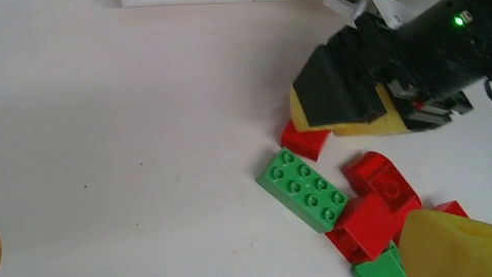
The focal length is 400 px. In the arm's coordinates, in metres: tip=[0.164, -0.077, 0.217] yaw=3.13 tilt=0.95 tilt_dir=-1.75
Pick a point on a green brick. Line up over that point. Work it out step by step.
Green brick: pixel (288, 179)
Where the gripper would land: (131, 273)
Gap right in the image ≈ 0.113 m
Gap up in the image ≈ 0.064 m
Image right, in the arm's axes = (cos(yaw), sin(yaw)) = (cos(3.13), sin(3.13)) = (-1.000, 0.012)
Image up, in the arm's axes = (-sin(yaw), cos(yaw)) = (-0.012, -1.000)
Move = gap right × image right + gap up × image up = 0.113 × (-1.000, 0.012) + 0.064 × (-0.012, -1.000) = (-0.114, -0.063) m
Goal = tip + move = (0.164, -0.077) + (-0.114, -0.063) = (0.050, -0.140) m
Length of the move = √((-0.114)² + (-0.063)²) = 0.130 m
Lined up to begin with (within 0.02 m)? 0.130 ≥ 0.02, so no
